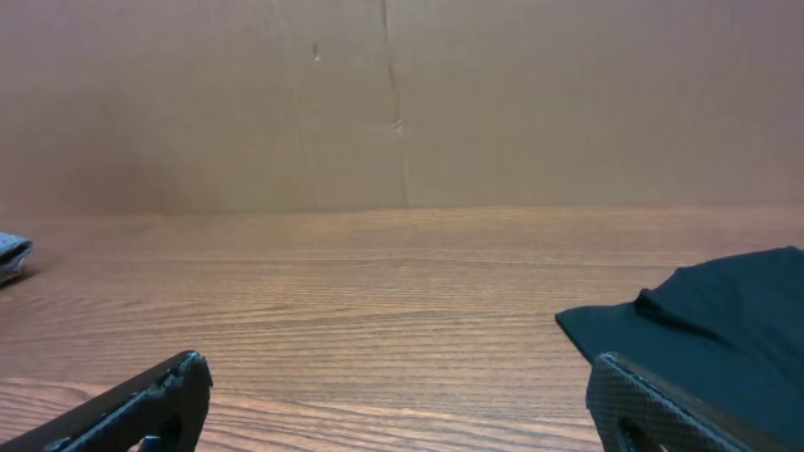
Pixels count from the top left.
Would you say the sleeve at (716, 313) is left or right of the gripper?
Going by the photo, right.

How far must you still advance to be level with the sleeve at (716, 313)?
The sleeve at (716, 313) is 8.5 inches ahead.

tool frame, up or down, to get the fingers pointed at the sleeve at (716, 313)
The gripper should go down.

